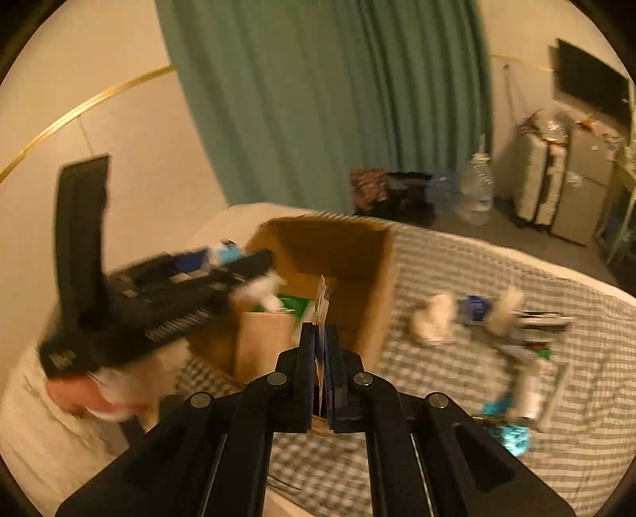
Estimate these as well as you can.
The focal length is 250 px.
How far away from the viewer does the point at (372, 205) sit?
59.6 in.
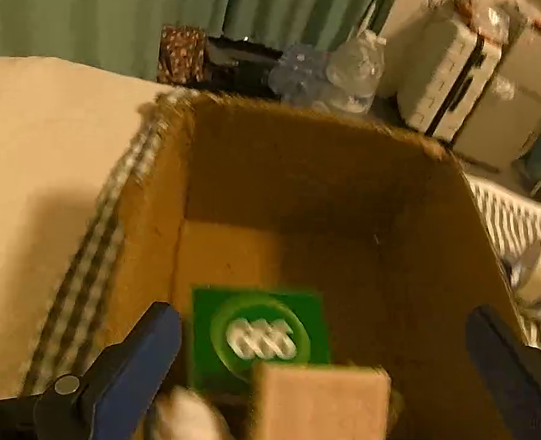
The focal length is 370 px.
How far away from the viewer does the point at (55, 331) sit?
10.5 in.
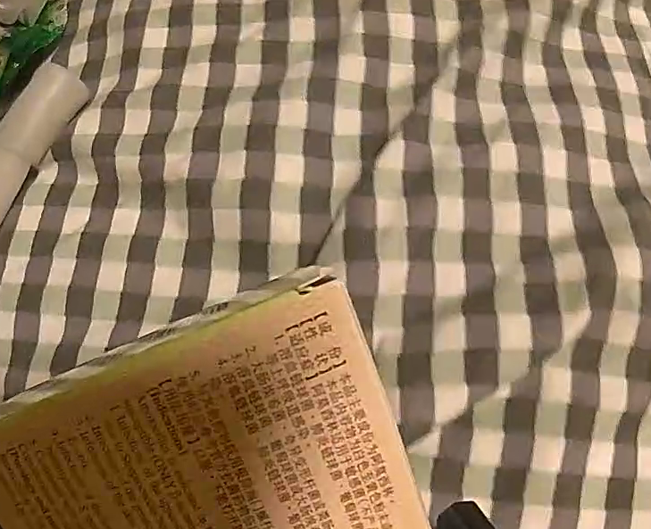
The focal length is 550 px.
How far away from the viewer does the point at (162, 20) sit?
7.7 in.
